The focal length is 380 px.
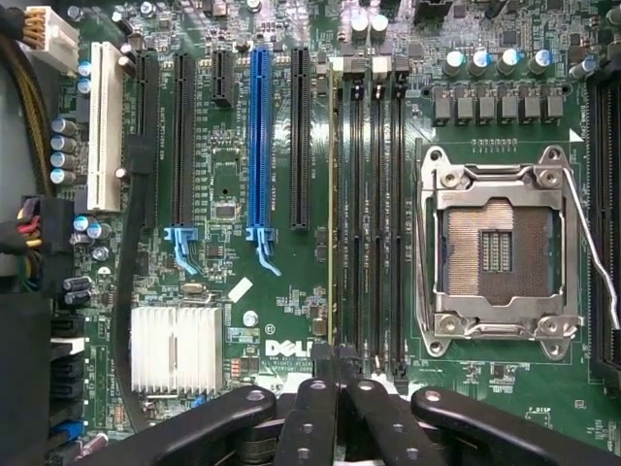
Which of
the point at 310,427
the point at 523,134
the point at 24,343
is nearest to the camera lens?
the point at 310,427

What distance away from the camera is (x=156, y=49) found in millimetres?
205

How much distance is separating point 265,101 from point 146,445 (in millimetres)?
159

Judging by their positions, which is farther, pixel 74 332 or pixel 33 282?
pixel 74 332

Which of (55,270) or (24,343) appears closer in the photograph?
(24,343)

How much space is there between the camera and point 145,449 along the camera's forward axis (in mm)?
77

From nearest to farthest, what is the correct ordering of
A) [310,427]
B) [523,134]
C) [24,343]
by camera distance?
[310,427]
[24,343]
[523,134]

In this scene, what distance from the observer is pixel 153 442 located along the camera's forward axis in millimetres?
79

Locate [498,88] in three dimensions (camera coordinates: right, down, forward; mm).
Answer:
(94, -74, 187)

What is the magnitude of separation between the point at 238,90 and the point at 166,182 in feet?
0.202

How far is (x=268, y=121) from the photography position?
0.195 meters

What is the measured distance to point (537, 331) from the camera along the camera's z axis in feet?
0.587

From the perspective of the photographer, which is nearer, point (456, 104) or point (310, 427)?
point (310, 427)

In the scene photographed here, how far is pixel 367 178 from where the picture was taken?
0.626 feet

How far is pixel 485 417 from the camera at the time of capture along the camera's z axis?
90 millimetres

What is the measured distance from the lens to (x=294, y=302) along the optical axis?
0.195 metres

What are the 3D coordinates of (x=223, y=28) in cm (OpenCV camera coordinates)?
(-4.6, -11.2, 20.2)

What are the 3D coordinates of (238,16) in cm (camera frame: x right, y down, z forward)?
(-3.8, -11.8, 20.2)

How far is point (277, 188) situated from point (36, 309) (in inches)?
4.95

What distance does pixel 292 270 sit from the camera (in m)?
0.196

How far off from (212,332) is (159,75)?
13.9cm

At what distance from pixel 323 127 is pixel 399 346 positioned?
11.6cm

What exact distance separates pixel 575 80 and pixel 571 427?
16.9cm
